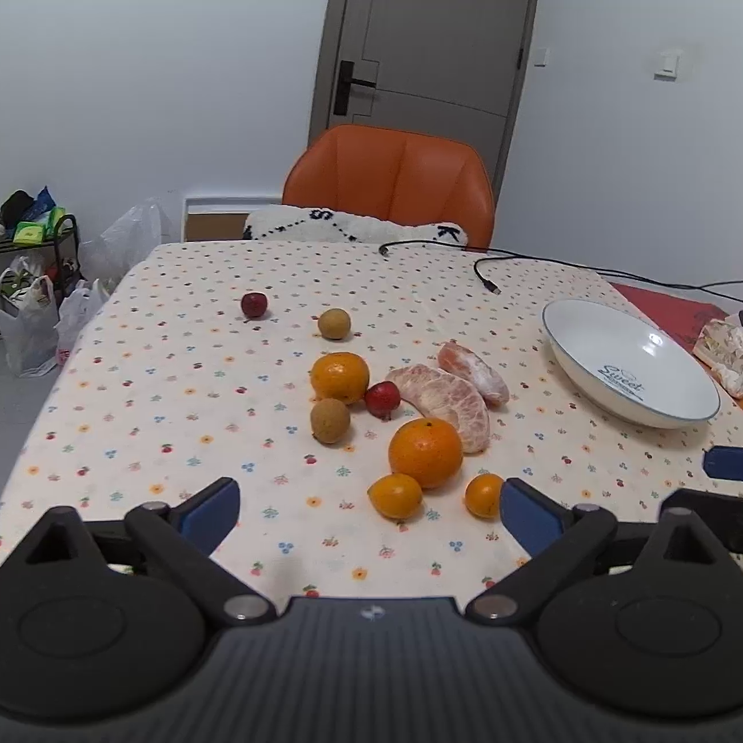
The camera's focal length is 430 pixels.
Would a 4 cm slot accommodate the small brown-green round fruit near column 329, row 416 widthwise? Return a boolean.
True
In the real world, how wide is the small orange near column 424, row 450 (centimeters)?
roughly 4.2 cm
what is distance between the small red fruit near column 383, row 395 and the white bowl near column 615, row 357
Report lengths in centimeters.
Around 28.5 cm.
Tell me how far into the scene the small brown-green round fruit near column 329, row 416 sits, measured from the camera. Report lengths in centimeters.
25.2 cm from the camera.
